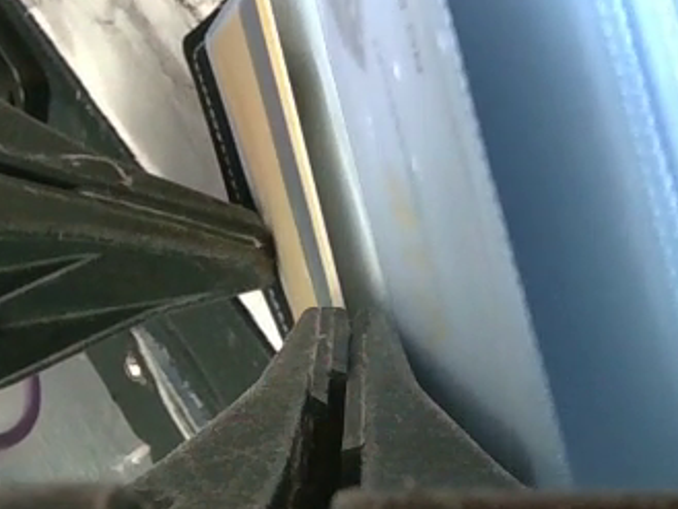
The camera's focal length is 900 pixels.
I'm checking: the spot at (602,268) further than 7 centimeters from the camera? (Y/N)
Y.
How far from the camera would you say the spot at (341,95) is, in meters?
0.134 meters.
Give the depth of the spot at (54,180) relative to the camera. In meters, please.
0.183 meters.
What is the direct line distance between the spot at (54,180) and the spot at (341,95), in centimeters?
7.6 centimeters.
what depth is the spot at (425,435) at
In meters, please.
0.091 meters.
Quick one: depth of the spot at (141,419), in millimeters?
337 millimeters.
